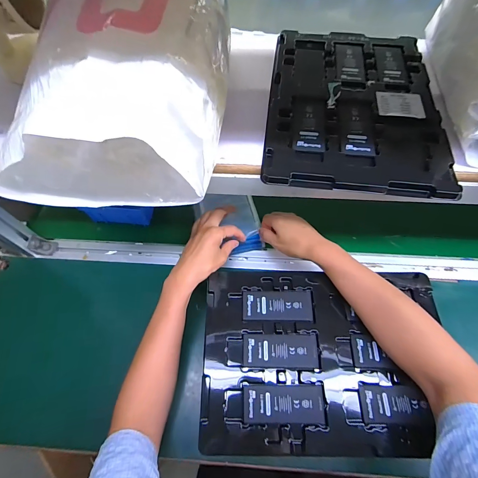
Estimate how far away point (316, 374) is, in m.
0.392
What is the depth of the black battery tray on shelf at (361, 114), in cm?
42.1
